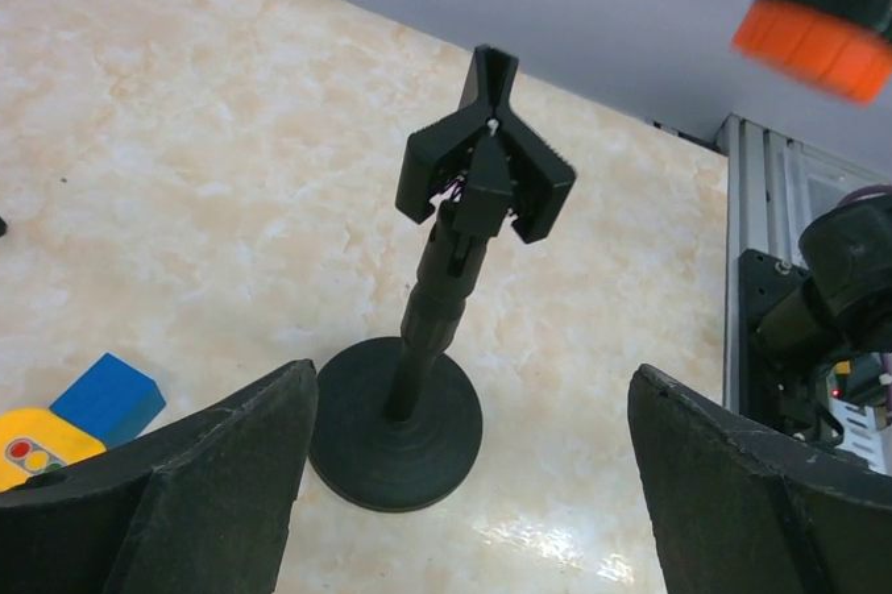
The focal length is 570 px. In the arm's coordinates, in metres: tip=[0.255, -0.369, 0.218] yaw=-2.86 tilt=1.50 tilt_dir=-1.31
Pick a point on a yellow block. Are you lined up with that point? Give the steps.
Yellow block: pixel (28, 444)
Where the gripper would land if it went straight down: (389, 556)
Offset right in the image ≈ -0.180 m
Offset up in the image ≈ 0.033 m
Image right, in the arm's axes = (cos(yaw), sin(yaw)) = (cos(-2.86), sin(-2.86)) = (-0.961, -0.278)
Image up, in the arm's axes = (-sin(yaw), cos(yaw)) = (0.278, -0.961)
Move = offset right × image right + offset up × image up = -0.180 × (-0.961, -0.278) + 0.033 × (0.278, -0.961) = (0.182, 0.018) m
New position = tip + move = (0.255, -0.369) + (0.182, 0.018) = (0.437, -0.351) m
Distance to move = √(0.182² + 0.018²) = 0.183 m
Lined up (within 0.02 m)? 0.183 ≥ 0.02, so no
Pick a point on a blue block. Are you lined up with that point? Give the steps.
Blue block: pixel (110, 405)
Where the gripper would land if it went straight down: (389, 556)
Offset right in the image ≈ -0.151 m
Offset up in the image ≈ 0.056 m
Image right, in the arm's axes = (cos(yaw), sin(yaw)) = (cos(-2.86), sin(-2.86)) = (-0.961, -0.278)
Image up, in the arm's axes = (-sin(yaw), cos(yaw)) = (0.278, -0.961)
Move = offset right × image right + offset up × image up = -0.151 × (-0.961, -0.278) + 0.056 × (0.278, -0.961) = (0.161, -0.012) m
New position = tip + move = (0.255, -0.369) + (0.161, -0.012) = (0.416, -0.381) m
Distance to move = √(0.161² + (-0.012)²) = 0.161 m
Lined up (within 0.02 m)? 0.161 ≥ 0.02, so no
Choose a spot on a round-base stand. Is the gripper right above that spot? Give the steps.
Round-base stand: pixel (393, 464)
Where the gripper would land if it went straight down: (389, 556)
Offset right in the image ≈ -0.002 m
Offset up in the image ≈ 0.046 m
Image right, in the arm's axes = (cos(yaw), sin(yaw)) = (cos(-2.86), sin(-2.86)) = (-0.961, -0.278)
Image up, in the arm's axes = (-sin(yaw), cos(yaw)) = (0.278, -0.961)
Move = offset right × image right + offset up × image up = -0.002 × (-0.961, -0.278) + 0.046 × (0.278, -0.961) = (0.015, -0.044) m
New position = tip + move = (0.255, -0.369) + (0.015, -0.044) = (0.270, -0.413) m
Distance to move = √(0.015² + (-0.044)²) = 0.046 m
Lined up (within 0.02 m)? 0.046 ≥ 0.02, so no
